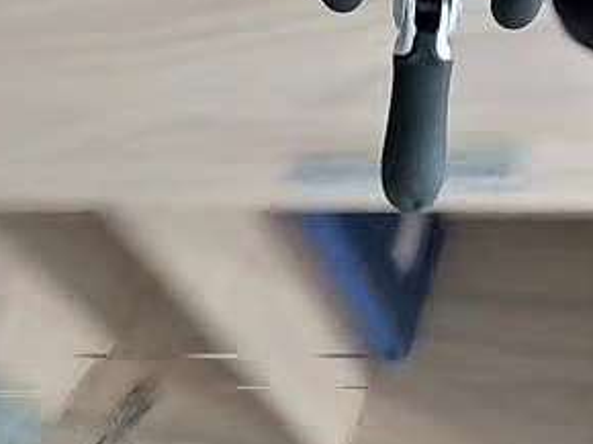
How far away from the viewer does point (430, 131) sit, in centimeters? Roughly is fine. About 15 cm.
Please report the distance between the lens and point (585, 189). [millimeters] It's 248 mm away.
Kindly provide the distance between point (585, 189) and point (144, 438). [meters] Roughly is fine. Just about 0.69 m.
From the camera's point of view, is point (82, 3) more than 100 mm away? yes
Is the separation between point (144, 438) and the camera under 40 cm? no
